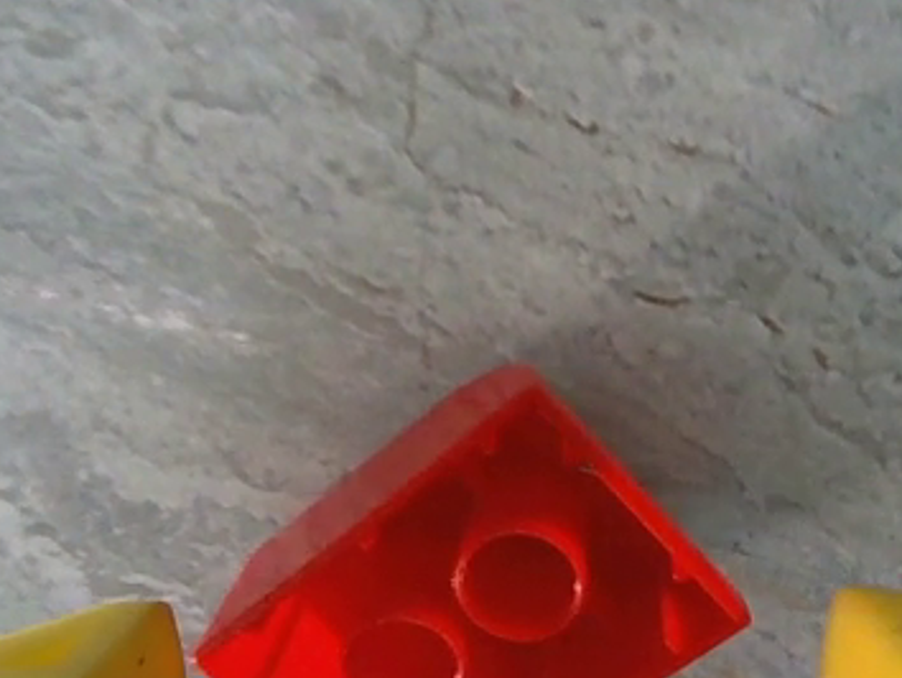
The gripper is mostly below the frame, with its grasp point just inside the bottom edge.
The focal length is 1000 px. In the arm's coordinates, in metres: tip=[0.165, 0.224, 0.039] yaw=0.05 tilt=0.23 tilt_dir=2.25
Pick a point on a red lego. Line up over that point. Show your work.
Red lego: pixel (470, 635)
Where the gripper would land: (508, 621)
Error right in the picture ≈ -0.004 m
Error up in the picture ≈ -0.004 m
Picture right, in the arm's axes = (cos(yaw), sin(yaw)) = (cos(0.05), sin(0.05)) = (0.999, 0.050)
Picture up, in the arm's axes = (-sin(yaw), cos(yaw)) = (-0.050, 0.999)
Move = error right × picture right + error up × picture up = -0.004 × (0.999, 0.050) + (-0.004) × (-0.050, 0.999) = (-0.004, -0.004) m
Goal = tip + move = (0.165, 0.224) + (-0.004, -0.004) = (0.161, 0.220) m
Length of the move = √((-0.004)² + (-0.004)²) = 0.006 m
Lined up before moving (within 0.02 m)? 0.006 < 0.02, so yes
